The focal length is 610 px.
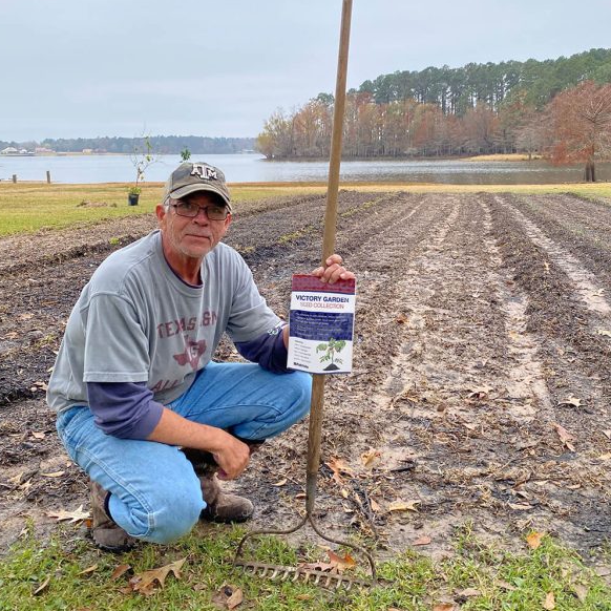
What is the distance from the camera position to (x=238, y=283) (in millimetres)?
2981

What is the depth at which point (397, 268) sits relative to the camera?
957cm

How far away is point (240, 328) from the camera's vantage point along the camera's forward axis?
305 centimetres

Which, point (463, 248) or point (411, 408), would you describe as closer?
point (411, 408)

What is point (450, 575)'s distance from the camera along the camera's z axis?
8.70ft

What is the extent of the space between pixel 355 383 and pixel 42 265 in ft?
22.7

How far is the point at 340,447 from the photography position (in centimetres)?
384

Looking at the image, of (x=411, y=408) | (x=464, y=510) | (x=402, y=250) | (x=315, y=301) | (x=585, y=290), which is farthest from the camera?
(x=402, y=250)

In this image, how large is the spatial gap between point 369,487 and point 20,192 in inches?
1291

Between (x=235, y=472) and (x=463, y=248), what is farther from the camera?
(x=463, y=248)

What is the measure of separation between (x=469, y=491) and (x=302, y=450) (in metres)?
1.04

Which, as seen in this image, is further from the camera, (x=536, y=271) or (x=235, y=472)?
(x=536, y=271)

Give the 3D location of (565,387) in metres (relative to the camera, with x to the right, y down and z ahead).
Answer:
(1.99, 0.63, 4.69)

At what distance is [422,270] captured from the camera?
30.9 ft

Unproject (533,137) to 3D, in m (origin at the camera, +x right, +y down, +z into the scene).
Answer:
(23.81, -17.57, 64.04)

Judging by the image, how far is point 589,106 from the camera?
4203 centimetres

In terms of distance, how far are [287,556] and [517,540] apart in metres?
1.10

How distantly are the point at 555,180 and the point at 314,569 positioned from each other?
44.2 metres

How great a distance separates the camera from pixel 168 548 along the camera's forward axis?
2.84m

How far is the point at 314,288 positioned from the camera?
2.62 meters

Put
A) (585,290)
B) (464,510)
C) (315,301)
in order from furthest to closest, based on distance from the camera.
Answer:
1. (585,290)
2. (464,510)
3. (315,301)

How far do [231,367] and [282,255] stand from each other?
7720 millimetres

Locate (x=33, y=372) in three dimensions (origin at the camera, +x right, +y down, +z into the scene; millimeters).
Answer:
(-2245, 549, 5039)
